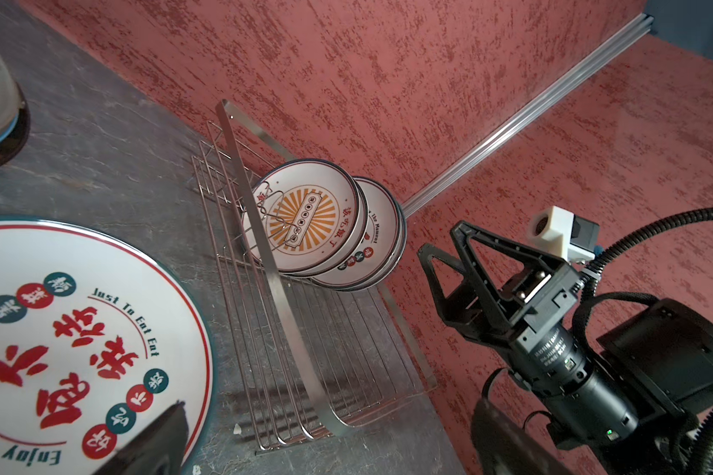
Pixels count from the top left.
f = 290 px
- In this image, is the dish rack @ (x=351, y=371) less than 200 mm from the tips of the fingers? Write 1 for yes and 0 for no.
= 0
- how far do I still have to push forward to be even with the white sunburst plate @ (x=311, y=199)
Use millimetres. Number only.
= 360
- Can you confirm the white sunburst plate @ (x=311, y=199) lies to the right of the end effector? Write 1 for yes and 0 for no.
= 0
